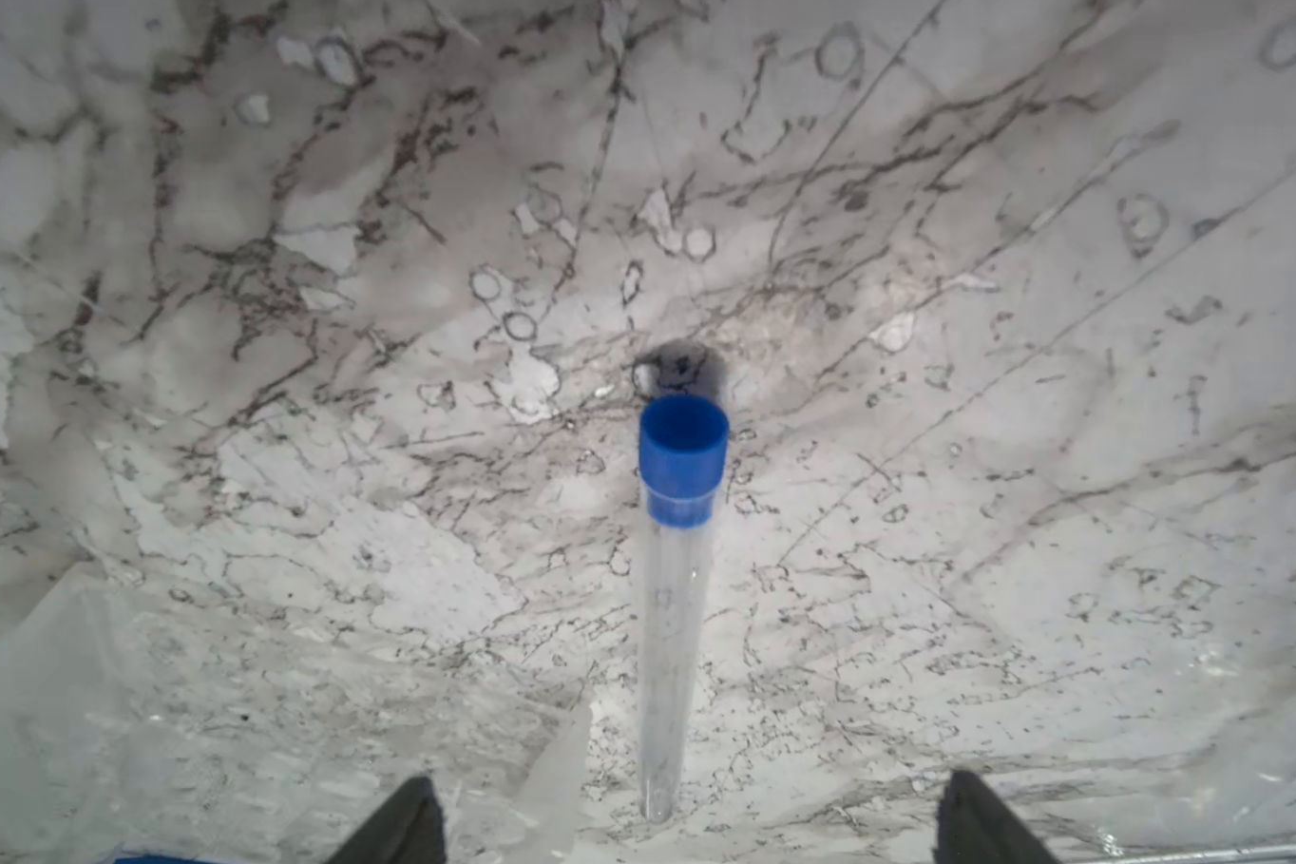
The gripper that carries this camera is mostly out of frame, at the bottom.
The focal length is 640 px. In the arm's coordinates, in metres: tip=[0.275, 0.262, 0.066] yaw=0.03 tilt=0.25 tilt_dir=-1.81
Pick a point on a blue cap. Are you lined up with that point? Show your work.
Blue cap: at (684, 431)
Going straight down, the gripper lands at: (692, 535)
Offset right in the picture ≈ -0.002 m
Offset up in the picture ≈ 0.034 m
Picture right, in the arm's axes = (cos(yaw), sin(yaw)) = (cos(0.03), sin(0.03)) = (1.000, 0.030)
Picture up, in the arm's axes = (-sin(yaw), cos(yaw)) = (-0.030, 1.000)
Move = offset right * picture right + offset up * picture up = -0.002 * (1.000, 0.030) + 0.034 * (-0.030, 1.000) = (-0.003, 0.034) m
New position = tip + move = (0.275, 0.262) + (-0.003, 0.034) = (0.272, 0.296) m
Distance to move = sqrt((-0.003)^2 + 0.034^2) = 0.034 m
Lined up (within 0.02 m)? 0.034 >= 0.02, so no
